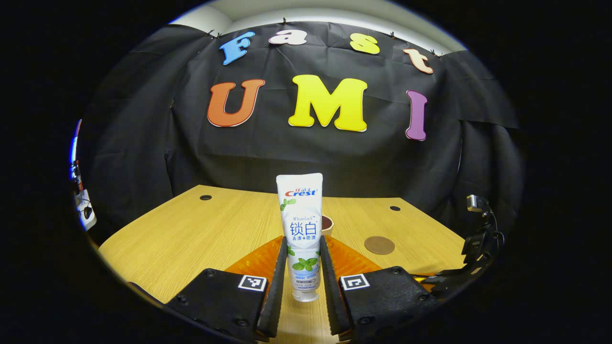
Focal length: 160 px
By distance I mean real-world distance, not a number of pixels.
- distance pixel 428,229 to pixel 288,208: 52.7 centimeters
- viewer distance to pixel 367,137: 61.8 centimeters
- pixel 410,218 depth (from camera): 45.3 centimeters
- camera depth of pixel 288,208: 12.4 centimeters
